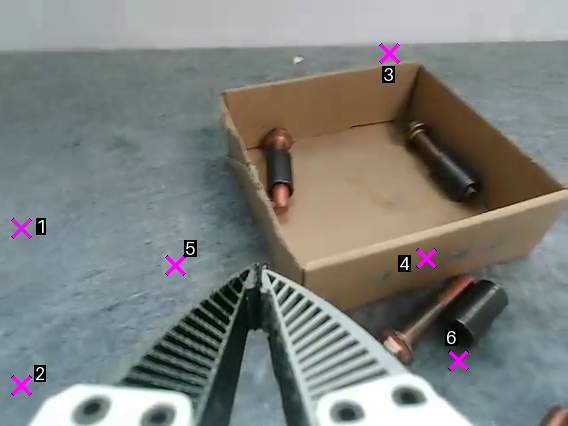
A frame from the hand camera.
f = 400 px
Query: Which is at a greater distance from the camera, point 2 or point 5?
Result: point 5
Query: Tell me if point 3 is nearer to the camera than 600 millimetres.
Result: yes
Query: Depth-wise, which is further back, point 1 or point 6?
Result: point 1
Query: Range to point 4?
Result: approx. 202 millimetres
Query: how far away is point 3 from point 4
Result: approx. 278 millimetres
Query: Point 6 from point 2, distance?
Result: approx. 211 millimetres
